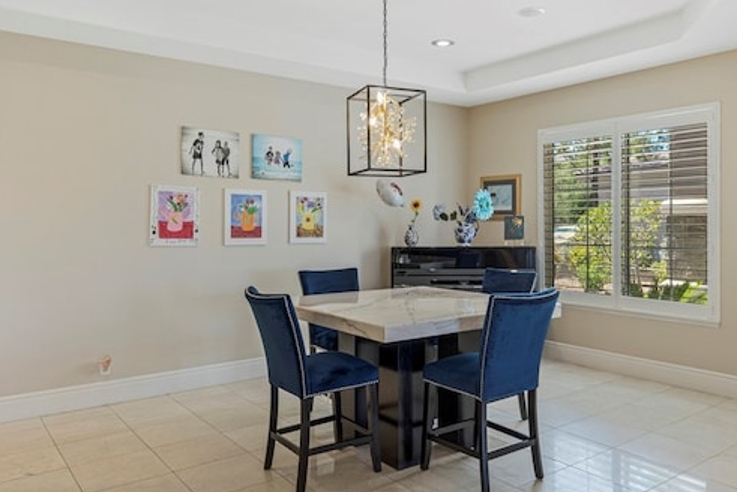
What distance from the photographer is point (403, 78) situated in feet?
17.7

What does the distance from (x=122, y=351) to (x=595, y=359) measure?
13.2ft

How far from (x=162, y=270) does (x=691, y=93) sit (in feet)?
14.7

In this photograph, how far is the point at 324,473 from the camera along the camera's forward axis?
10.5 ft

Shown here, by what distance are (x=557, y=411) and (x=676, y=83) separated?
2.84 meters

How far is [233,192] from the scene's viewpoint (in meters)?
5.02

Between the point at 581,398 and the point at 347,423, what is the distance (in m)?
1.99

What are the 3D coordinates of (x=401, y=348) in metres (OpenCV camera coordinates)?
(0.18, 0.56, 3.21)

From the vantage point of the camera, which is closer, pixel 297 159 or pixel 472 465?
pixel 472 465

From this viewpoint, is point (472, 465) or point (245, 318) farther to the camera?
point (245, 318)

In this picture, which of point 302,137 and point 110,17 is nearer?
point 110,17

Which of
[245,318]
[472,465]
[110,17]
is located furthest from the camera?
[245,318]

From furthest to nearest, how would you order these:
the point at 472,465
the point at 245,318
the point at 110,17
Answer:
the point at 245,318
the point at 110,17
the point at 472,465

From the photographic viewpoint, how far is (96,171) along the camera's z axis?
4.43 meters

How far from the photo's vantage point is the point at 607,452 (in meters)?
3.39

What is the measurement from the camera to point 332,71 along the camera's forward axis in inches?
197

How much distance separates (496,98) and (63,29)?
156 inches

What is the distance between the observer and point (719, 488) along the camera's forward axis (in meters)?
2.90

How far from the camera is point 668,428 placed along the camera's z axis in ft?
12.3

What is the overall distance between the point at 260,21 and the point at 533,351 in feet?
10.4

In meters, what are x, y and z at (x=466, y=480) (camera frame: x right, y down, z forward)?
(0.51, 1.22, 3.07)

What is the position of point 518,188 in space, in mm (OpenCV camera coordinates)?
(1574, -607, 6027)

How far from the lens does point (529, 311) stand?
2.86 m
